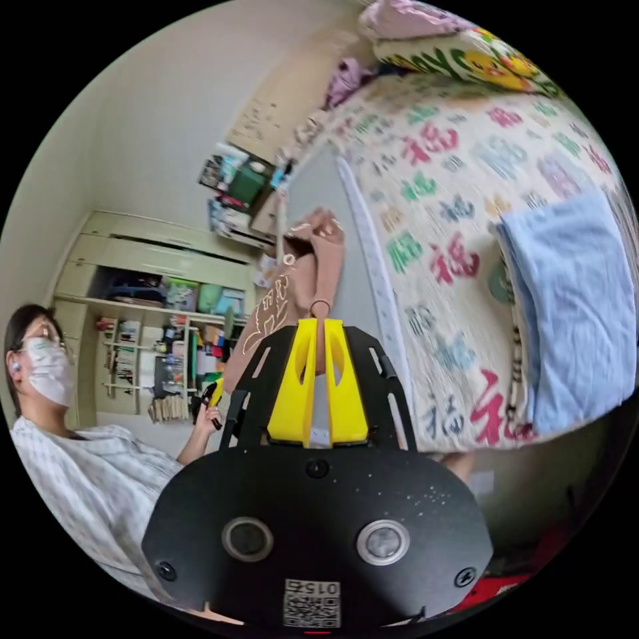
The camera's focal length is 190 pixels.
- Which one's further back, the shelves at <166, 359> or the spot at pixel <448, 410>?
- Probably the shelves at <166, 359>.
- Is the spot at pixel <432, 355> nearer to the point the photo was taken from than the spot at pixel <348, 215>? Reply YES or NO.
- YES.
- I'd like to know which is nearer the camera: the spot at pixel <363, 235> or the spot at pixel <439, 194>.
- The spot at pixel <439, 194> is closer.
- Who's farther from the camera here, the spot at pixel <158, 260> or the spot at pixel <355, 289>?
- The spot at pixel <158, 260> lies farther out.
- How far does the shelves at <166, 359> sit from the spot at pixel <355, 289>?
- Close to 235.2 centimetres.
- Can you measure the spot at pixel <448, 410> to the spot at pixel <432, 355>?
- 12.4 centimetres or so.
